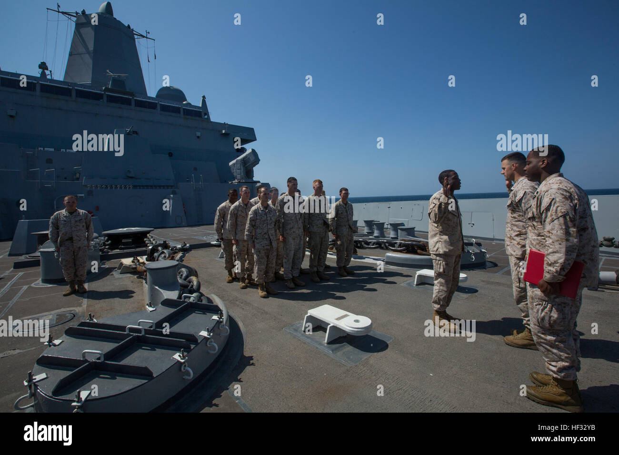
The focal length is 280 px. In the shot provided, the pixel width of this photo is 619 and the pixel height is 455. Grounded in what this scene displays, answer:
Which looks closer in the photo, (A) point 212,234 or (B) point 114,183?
(A) point 212,234

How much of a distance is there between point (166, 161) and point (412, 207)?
1531cm

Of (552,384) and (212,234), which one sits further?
(212,234)

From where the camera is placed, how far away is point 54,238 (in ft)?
15.9

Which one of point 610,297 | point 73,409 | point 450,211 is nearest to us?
point 73,409

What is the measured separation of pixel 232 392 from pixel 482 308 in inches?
132

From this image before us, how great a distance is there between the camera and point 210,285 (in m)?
5.21

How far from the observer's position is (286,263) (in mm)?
5062

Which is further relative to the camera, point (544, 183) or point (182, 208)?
point (182, 208)

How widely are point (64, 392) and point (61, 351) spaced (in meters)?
0.57

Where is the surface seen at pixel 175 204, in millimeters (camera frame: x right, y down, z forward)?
(-8092, -1365, 16781)

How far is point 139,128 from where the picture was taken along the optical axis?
20.3 meters

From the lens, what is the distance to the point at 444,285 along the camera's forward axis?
327cm

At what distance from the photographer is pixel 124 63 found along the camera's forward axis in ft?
72.2

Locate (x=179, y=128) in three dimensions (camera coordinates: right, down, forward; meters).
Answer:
(-10.43, -7.95, 22.27)

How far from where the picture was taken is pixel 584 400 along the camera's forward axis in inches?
79.3

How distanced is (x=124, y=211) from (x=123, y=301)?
1326cm

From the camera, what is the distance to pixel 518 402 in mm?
2008

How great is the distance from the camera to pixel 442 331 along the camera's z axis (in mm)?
3119

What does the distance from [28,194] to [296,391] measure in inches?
682

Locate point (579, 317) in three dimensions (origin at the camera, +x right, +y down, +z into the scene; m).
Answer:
(3.35, 1.11, 3.45)

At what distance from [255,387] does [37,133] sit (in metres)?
22.9

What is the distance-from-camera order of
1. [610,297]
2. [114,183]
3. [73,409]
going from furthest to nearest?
[114,183] → [610,297] → [73,409]
